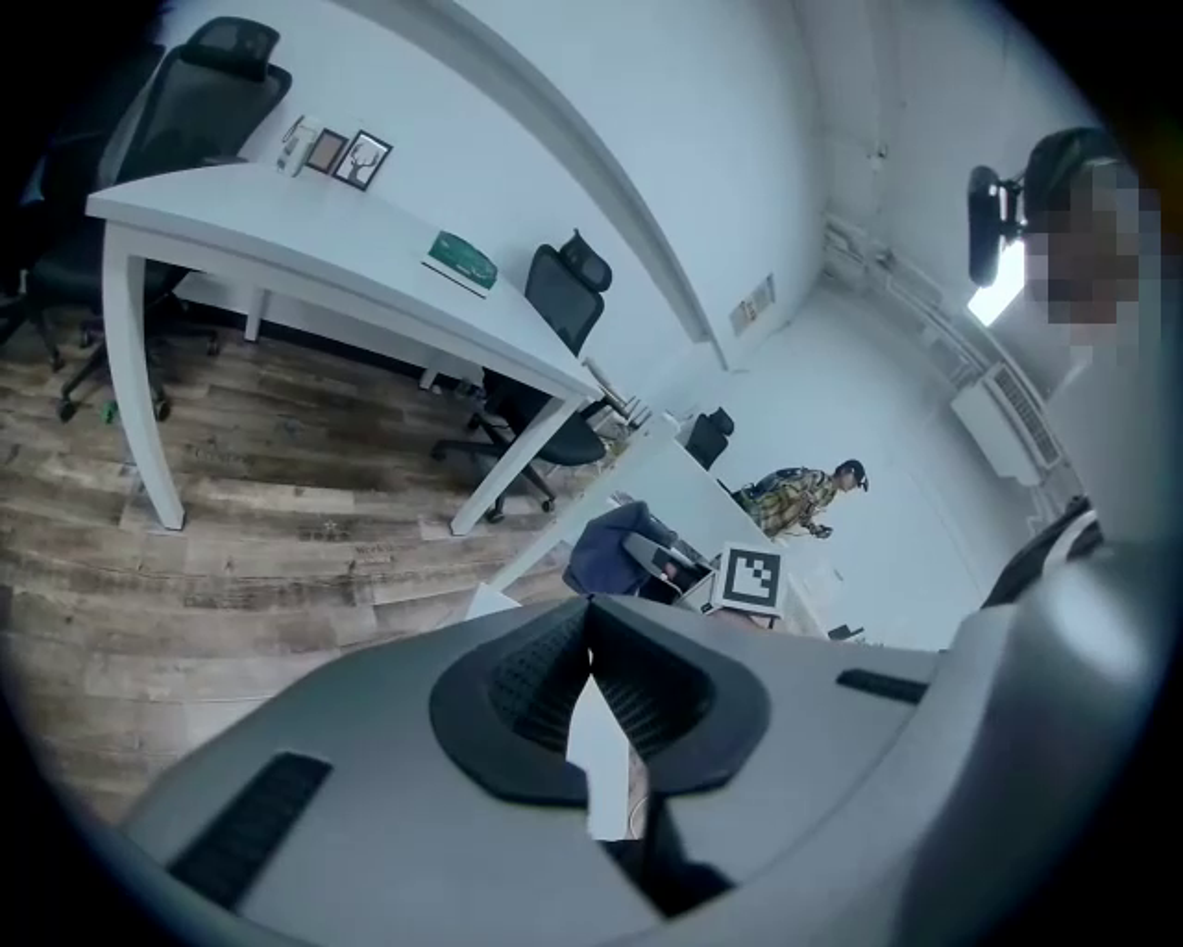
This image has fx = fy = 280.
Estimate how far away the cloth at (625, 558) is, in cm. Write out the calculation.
True span ≈ 10.3 cm
Endpoints: (584, 527), (648, 575)
Span in the image = √((648 - 584)² + (575 - 527)²) = 80 px
Depth = focal length × true span / span in the image = 280 × 10.3 / 80 = 36.0 cm
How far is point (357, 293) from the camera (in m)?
0.271
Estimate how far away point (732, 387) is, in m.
2.760
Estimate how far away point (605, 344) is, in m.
1.884
